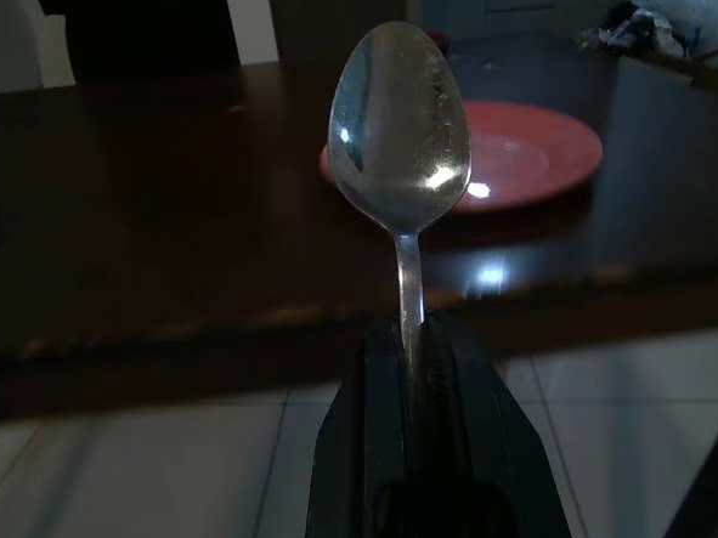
[request] Would you say the metal spoon at pixel (401, 131) sits under 20cm away from the camera?
A. Yes
B. No
[reply] A
[request] I'd like the distance from the camera to the point at (542, 479).
A. 13cm
B. 7cm
C. 24cm
D. 46cm
[reply] B
[request] Say the depth of the point at (633, 449).
A. 90cm
B. 44cm
[reply] A
[request] Tell me if the point at (103, 343) is nearer to the camera than 13cm.
A. No
B. Yes
[reply] A
[request] Please report the distance between the lens and the point at (334, 405).
A. 8cm
B. 4cm
C. 18cm
[reply] A
